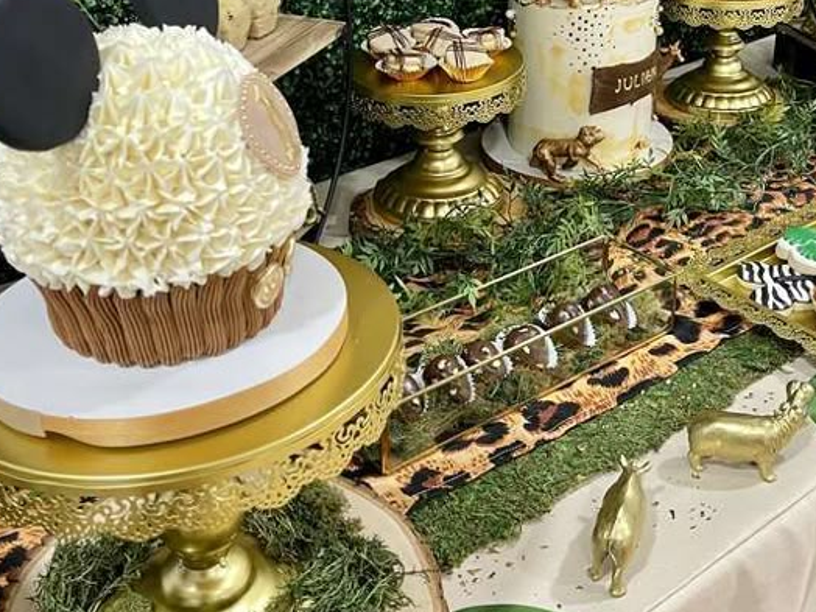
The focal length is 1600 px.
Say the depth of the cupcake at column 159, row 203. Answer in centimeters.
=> It's about 90.0 centimeters away.
